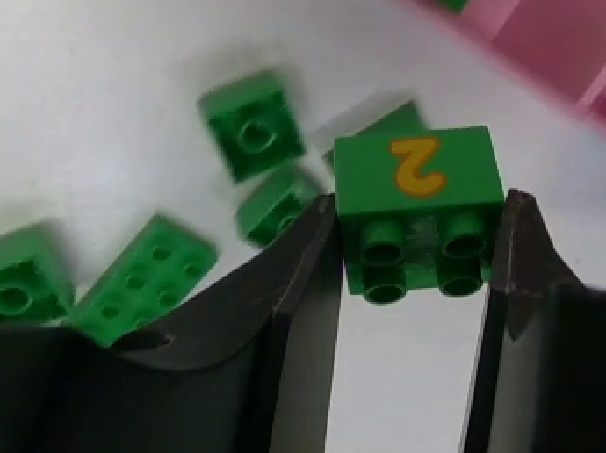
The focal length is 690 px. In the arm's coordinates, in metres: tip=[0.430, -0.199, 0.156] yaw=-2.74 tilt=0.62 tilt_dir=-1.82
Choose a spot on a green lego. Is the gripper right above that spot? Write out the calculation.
Green lego: at (9, 278)
Going straight down, the gripper lands at: (377, 216)
Error right in the image ≈ -0.096 m
Error up in the image ≈ -0.070 m
Image right, in the arm's axes = (cos(yaw), sin(yaw)) = (cos(-2.74), sin(-2.74)) = (-0.920, -0.391)
Image up, in the arm's axes = (-sin(yaw), cos(yaw)) = (0.391, -0.920)
Move = error right × image right + error up × image up = -0.096 × (-0.920, -0.391) + (-0.070) × (0.391, -0.920) = (0.061, 0.102) m
Target = tip + move = (0.430, -0.199) + (0.061, 0.102) = (0.491, -0.097) m
Length of the move = √(0.061² + 0.102²) = 0.119 m
Lined up (within 0.02 m)? 0.119 ≥ 0.02, so no
